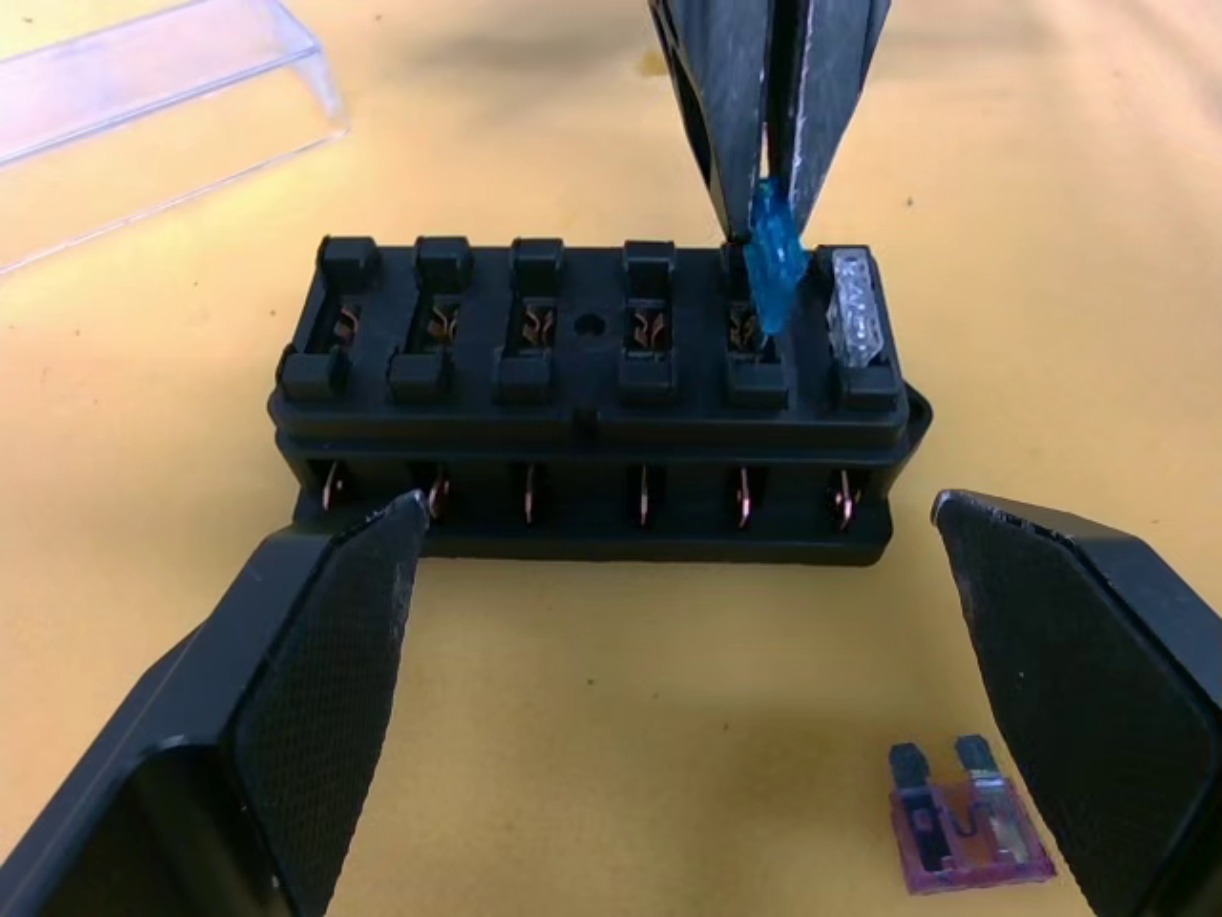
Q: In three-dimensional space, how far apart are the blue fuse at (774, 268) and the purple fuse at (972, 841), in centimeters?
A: 7.5 centimeters
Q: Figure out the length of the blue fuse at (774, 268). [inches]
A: 0.8 inches
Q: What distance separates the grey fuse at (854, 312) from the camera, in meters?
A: 0.106 meters
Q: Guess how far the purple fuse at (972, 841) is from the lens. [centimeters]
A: 9.1 centimeters
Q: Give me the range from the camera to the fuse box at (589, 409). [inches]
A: 4.0 inches
